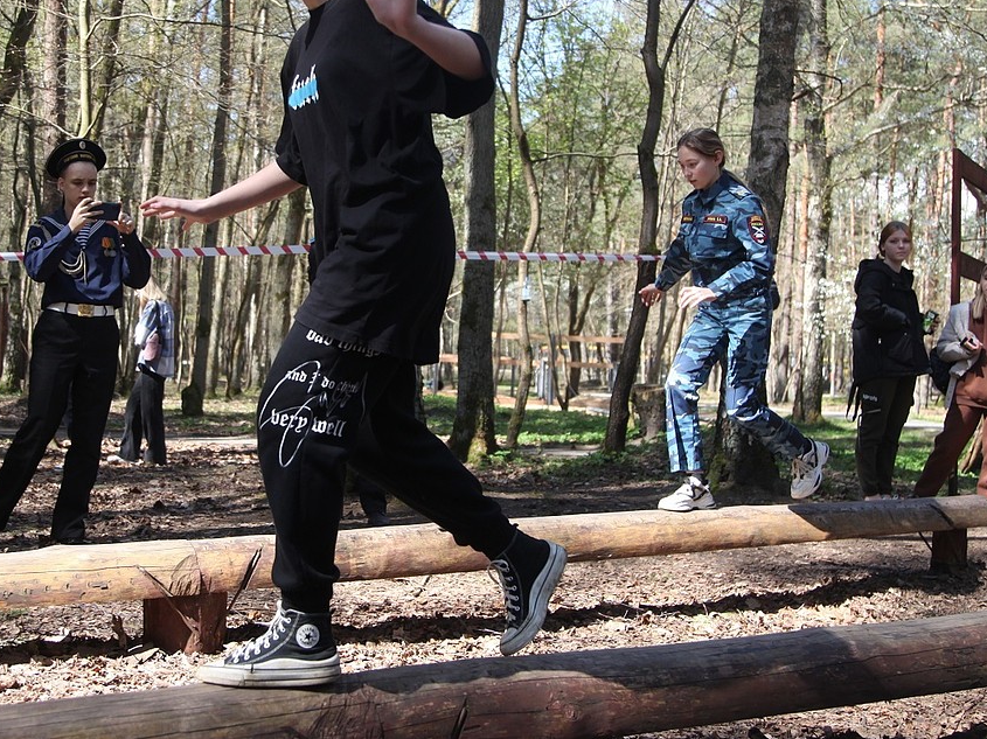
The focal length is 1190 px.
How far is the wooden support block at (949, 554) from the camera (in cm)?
677.7
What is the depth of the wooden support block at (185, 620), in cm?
473.0
